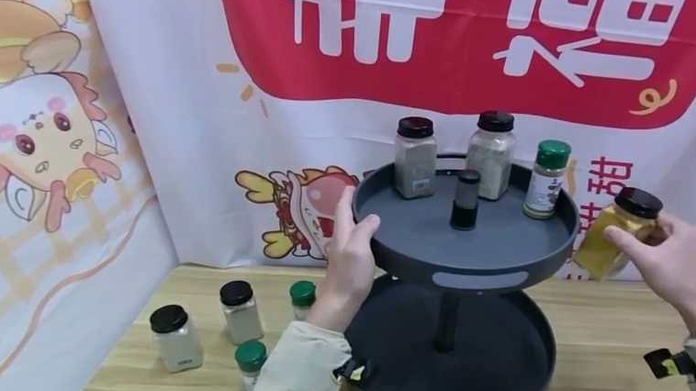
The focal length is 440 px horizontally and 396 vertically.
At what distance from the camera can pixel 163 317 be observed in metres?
0.630

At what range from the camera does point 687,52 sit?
0.524m

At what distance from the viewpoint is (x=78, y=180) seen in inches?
25.16

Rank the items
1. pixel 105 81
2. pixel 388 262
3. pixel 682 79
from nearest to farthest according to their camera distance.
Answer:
pixel 388 262
pixel 682 79
pixel 105 81

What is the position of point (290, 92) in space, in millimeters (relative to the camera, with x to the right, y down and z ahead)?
(-80, -163, 655)

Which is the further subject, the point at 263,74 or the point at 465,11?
the point at 263,74

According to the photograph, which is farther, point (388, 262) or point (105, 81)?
point (105, 81)

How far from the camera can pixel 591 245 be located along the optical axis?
43.5 centimetres

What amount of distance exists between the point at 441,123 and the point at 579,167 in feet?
0.793

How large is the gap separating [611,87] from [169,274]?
82.3cm

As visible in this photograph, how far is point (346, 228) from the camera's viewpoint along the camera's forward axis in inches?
17.38

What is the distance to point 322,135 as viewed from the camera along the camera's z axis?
700 mm

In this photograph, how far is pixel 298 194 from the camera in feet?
2.532

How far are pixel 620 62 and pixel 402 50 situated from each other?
11.83 inches

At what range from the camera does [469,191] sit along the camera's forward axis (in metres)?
0.473

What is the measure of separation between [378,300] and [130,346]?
375 mm

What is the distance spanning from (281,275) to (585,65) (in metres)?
0.627

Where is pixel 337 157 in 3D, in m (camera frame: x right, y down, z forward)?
(-0.016, -0.068, 0.724)

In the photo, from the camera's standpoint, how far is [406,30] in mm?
575

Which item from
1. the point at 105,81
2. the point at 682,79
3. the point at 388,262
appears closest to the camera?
the point at 388,262

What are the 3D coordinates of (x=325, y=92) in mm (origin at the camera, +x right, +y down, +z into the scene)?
(-30, -164, 651)

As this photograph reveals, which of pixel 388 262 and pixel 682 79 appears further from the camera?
pixel 682 79

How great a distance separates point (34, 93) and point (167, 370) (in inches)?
16.92
